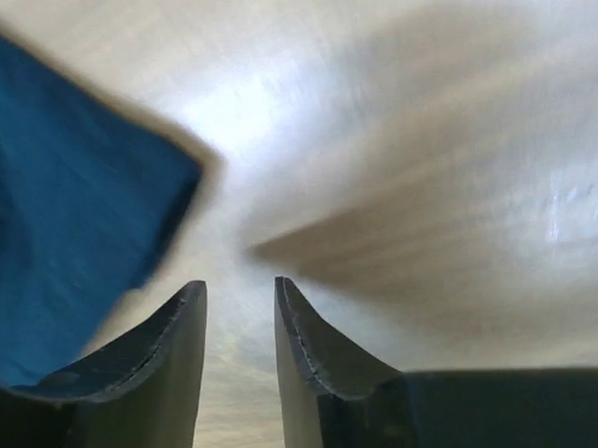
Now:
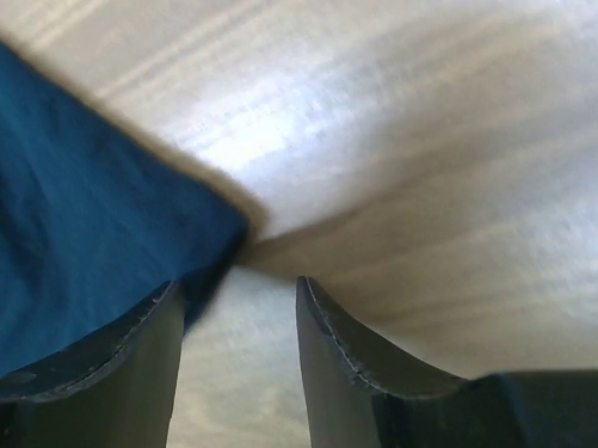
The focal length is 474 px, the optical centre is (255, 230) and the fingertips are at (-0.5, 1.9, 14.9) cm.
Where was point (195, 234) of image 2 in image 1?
[151, 181]
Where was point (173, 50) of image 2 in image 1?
[122, 3]
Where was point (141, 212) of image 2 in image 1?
[95, 160]
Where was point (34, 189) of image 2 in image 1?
out of view
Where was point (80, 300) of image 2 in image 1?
[44, 256]
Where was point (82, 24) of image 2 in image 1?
out of view
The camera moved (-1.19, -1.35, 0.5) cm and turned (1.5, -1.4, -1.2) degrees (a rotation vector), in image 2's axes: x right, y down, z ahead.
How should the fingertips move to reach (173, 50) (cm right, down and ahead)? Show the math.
Match in image 1: (122, 3)
Lens distortion: small
Corrected for the turn = (122, 3) rotated by (-1.5, 1.4, 1.2) degrees = (140, 17)
Disparity in x = 140 - 173 = -33 px
Pixels from centre = 140 - 255 = -115 px
Depth = (focal length · move right - pixels from centre · move ahead) / disparity = (474 · (-1.19) - (-115) · 0.5) / (-33) = (-564.06 - (-57.5)) / (-33) = -506.56 / (-33) = 15.4 cm
Right of the camera = (x - centre x) · depth / focal length = (173 - 255) · 15.4 / 474 = -2.7 cm
Down from the camera = (y - centre y) · depth / focal length = (50 - 230) · 15.4 / 474 = -5.8 cm
From the fingertips = (right, down, depth) - fingertips = (-2.7, -5.8, 15.4) - (-0.5, 1.9, 14.9) = (-2.2, -7.7, 0.5) cm
Is that point where the fingertips would close? no
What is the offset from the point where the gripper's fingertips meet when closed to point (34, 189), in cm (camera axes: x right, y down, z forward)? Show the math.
Match in image 1: out of view, so can't triangulate
Depth ≈ 18.3 cm
Right of the camera = (x - centre x) · depth / focal length = (34 - 255) · 18.3 / 474 = -8.5 cm
Down from the camera = (y - centre y) · depth / focal length = (189 - 230) · 18.3 / 474 = -1.6 cm
From the fingertips = (right, down, depth) - fingertips = (-8.5, -1.6, 18.3) - (-0.5, 1.9, 14.9) = (-8.0, -3.5, 3.4) cm
Is that point where the fingertips would close? no
